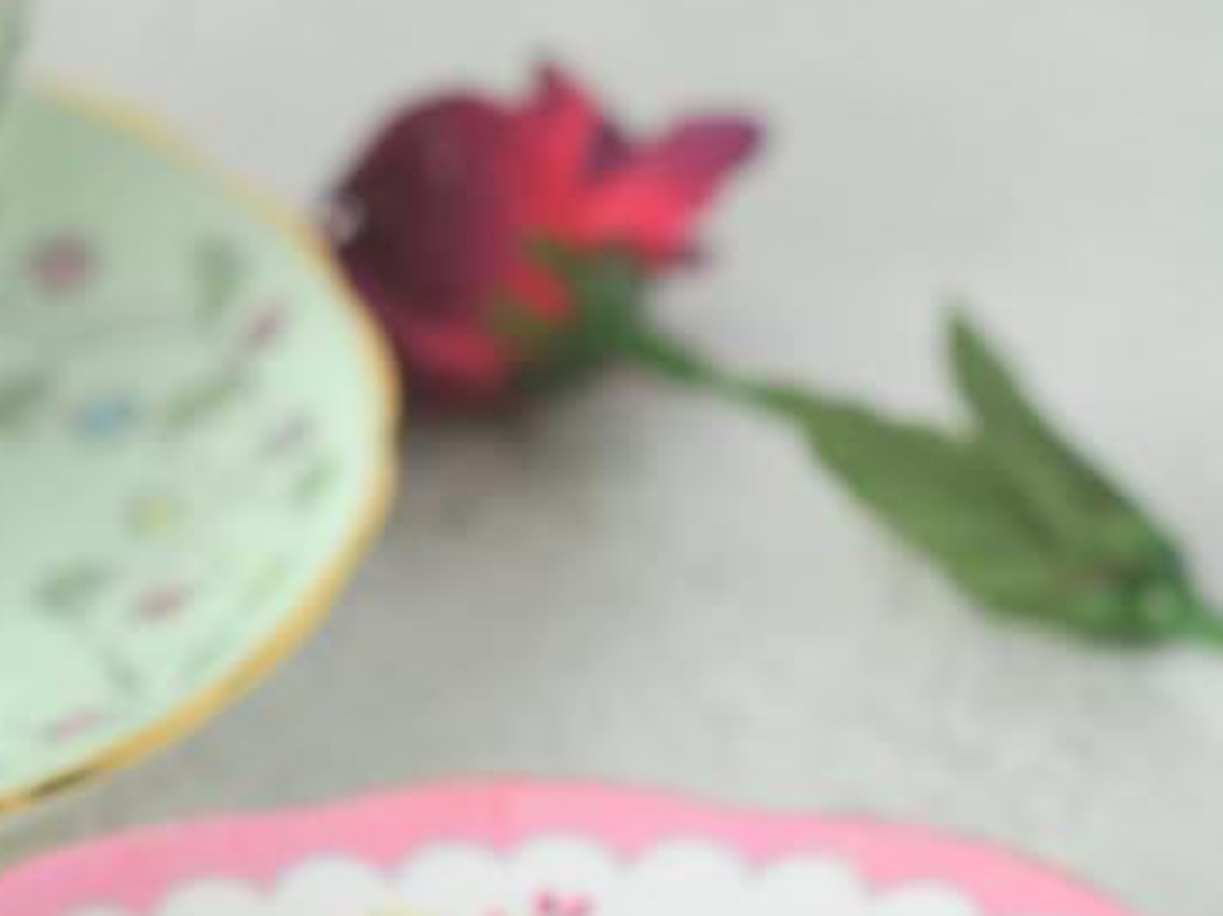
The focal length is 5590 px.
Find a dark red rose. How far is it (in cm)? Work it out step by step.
Location: (509, 216)
Edges: (359, 291), (747, 120)
Size in the image = √((747 − 359)² + (291 − 120)²) = 424 px
Real size ≈ 4.7 cm
Depth = focal length × real size / size in the image = 5590 × 4.7 / 424 = 62.0 cm
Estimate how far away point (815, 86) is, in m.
0.707
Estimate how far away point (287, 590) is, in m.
0.552
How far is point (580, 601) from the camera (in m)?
0.594
